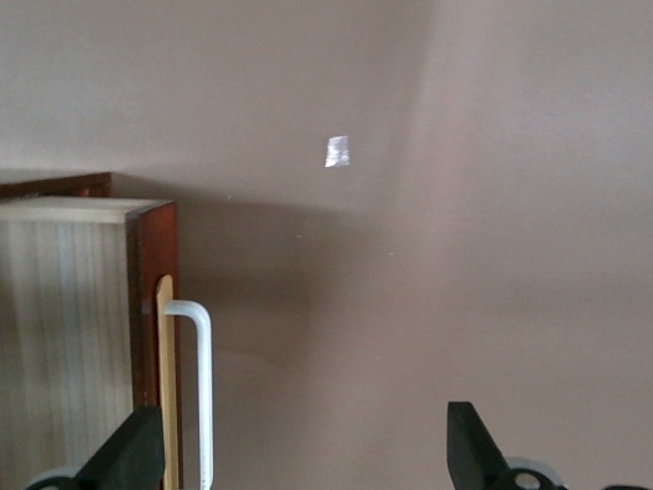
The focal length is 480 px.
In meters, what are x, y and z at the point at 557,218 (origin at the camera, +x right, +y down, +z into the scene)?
(0.240, -0.027, 0.494)

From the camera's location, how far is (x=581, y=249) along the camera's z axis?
0.50 meters

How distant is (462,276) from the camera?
511mm

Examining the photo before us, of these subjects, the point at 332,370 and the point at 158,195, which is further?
the point at 332,370

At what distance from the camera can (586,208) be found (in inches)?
19.33

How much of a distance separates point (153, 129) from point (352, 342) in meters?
0.30

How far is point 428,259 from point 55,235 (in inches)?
13.45

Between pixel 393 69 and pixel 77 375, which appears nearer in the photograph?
pixel 77 375

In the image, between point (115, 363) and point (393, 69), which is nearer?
point (115, 363)

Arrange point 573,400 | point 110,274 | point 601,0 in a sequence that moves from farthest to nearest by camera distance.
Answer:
point 573,400, point 601,0, point 110,274

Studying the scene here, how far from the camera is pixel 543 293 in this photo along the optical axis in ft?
1.68

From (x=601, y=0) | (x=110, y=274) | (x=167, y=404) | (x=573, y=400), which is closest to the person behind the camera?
(x=110, y=274)

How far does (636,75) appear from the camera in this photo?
0.46m

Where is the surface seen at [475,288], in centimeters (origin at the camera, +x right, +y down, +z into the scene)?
(15.9, 4.7, 51.3)

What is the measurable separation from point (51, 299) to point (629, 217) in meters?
0.53

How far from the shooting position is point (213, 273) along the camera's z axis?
51.8 cm

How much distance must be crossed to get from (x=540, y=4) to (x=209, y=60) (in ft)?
1.06

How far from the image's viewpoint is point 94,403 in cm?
35.9

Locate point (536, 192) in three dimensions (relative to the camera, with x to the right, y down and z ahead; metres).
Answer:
(0.216, -0.054, 0.489)

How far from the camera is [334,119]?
47.9 cm

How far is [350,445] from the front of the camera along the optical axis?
0.56 meters

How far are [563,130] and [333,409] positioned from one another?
38.6 cm

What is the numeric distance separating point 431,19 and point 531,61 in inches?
4.18
